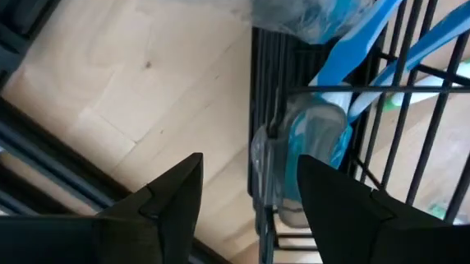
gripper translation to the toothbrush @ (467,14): 3 inches to the right, 2 inches up, 0 inches back
